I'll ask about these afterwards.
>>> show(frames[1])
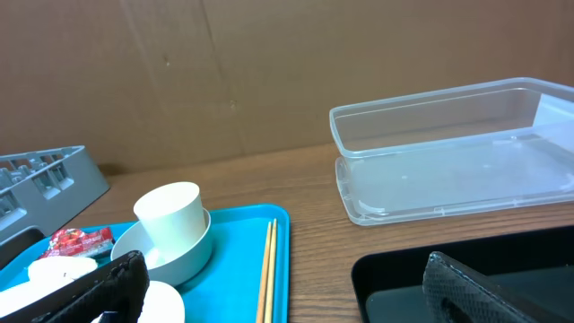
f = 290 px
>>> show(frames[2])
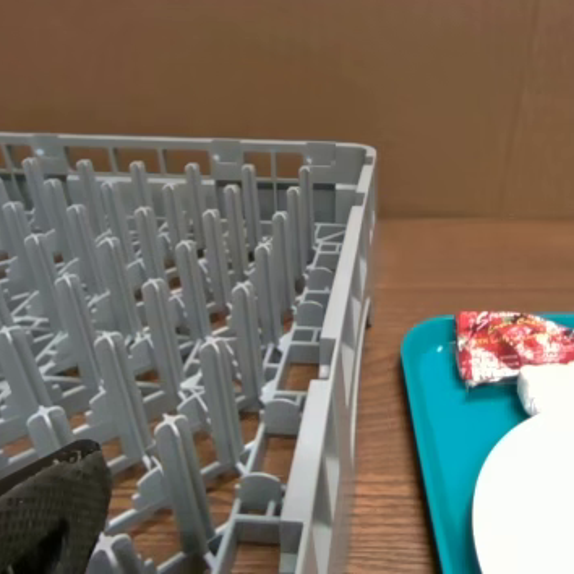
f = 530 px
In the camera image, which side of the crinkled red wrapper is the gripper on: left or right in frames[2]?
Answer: Left
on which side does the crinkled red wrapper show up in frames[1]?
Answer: Left
